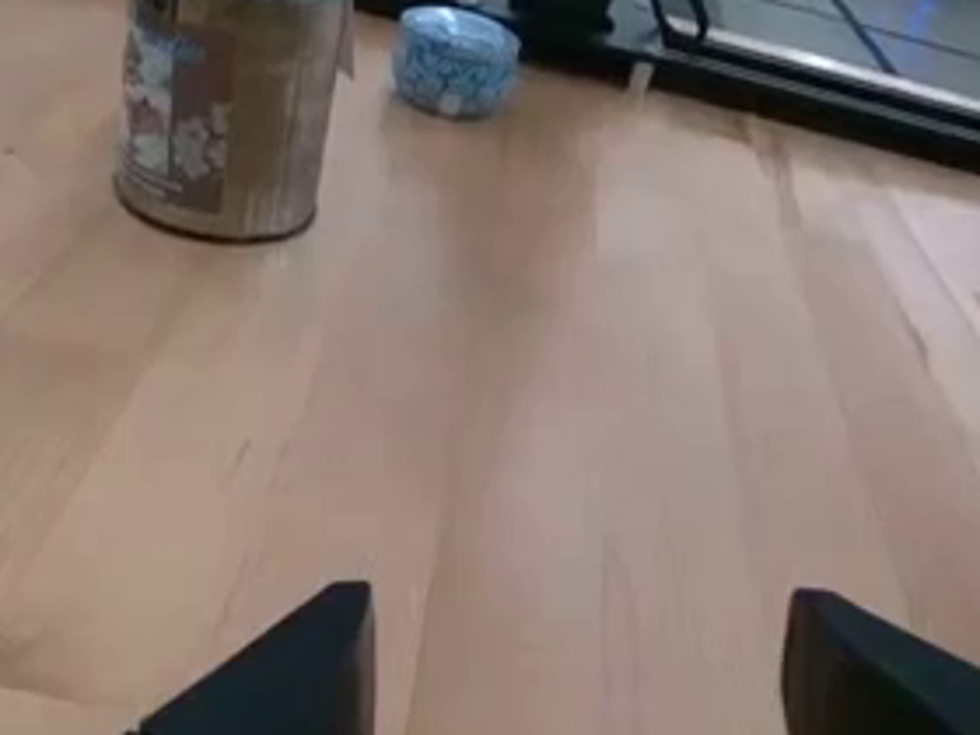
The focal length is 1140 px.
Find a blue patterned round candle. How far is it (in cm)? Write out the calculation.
Location: (456, 47)
Edges: (393, 63), (516, 63)
Apparent span = 516 - 393 = 123 px
True span ≈ 6.1 cm
Distance = focal length * true span / apparent span = 1140 * 6.1 / 123 = 56.5 cm
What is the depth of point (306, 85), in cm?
39.5
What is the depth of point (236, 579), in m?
0.283
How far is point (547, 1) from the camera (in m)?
0.677
